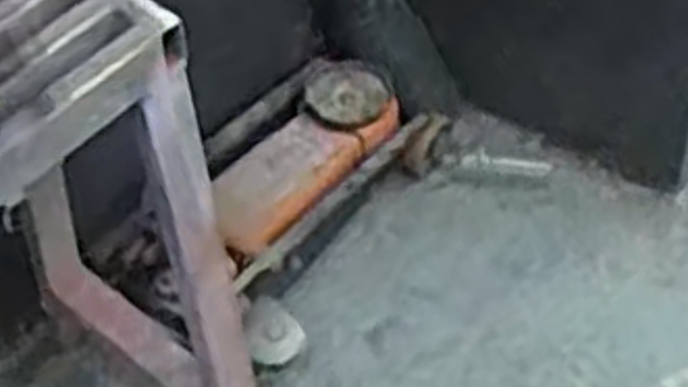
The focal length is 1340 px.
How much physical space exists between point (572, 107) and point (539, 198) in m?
0.134

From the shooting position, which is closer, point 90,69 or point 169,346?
point 90,69

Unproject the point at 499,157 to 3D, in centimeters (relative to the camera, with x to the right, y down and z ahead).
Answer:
(22.0, -5.2, 192.5)

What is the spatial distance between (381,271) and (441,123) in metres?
0.227

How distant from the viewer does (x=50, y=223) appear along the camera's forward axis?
156.0 centimetres

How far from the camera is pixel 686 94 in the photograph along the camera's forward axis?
178.4 cm

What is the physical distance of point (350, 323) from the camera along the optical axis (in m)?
1.772

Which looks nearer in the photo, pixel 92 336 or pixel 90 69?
pixel 90 69

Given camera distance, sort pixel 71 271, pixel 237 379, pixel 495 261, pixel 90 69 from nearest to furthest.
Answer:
pixel 90 69 < pixel 237 379 < pixel 71 271 < pixel 495 261

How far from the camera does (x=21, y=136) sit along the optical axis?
1.008m

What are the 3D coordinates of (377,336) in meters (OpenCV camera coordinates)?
(0.042, 0.184, 1.761)

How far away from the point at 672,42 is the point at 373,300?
0.509 metres

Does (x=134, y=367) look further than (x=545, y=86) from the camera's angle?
No

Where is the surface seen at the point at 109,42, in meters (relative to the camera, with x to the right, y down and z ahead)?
(-0.193, -0.123, 1.084)

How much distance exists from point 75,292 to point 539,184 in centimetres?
67.2

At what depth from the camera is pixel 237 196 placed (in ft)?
5.672

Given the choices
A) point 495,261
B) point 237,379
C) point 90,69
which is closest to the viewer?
point 90,69

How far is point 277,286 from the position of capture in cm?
166.7

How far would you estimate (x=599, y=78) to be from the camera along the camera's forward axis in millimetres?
1834

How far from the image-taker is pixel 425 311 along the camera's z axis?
1784mm

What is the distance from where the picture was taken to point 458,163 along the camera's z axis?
191.5cm

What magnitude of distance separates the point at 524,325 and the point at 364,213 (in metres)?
0.286

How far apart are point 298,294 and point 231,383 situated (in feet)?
1.322
